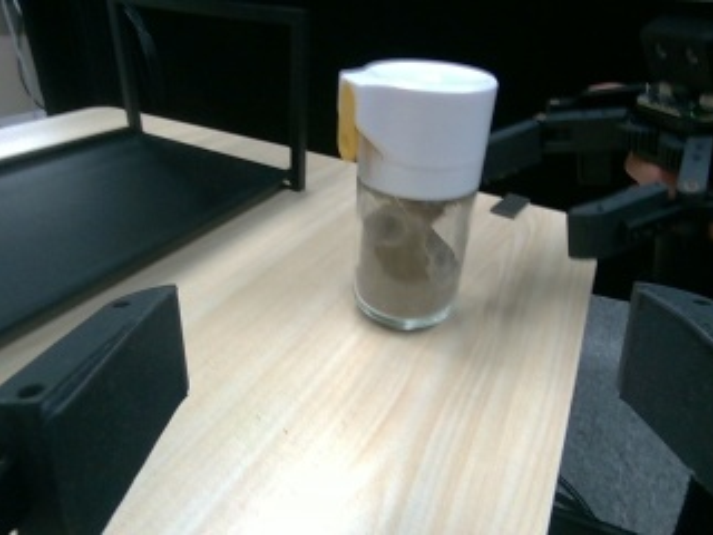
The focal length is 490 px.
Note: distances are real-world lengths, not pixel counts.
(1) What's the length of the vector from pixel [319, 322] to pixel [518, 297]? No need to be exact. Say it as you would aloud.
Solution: Eleven centimetres.
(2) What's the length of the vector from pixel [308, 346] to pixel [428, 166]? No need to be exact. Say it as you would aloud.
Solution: Ten centimetres.
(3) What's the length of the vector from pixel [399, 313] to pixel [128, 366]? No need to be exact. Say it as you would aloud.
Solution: Seventeen centimetres.
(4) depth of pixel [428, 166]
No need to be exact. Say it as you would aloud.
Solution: Nineteen centimetres.
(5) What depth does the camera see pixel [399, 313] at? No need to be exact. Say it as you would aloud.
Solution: Twenty-three centimetres.
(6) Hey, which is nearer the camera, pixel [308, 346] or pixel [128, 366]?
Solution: Pixel [128, 366].
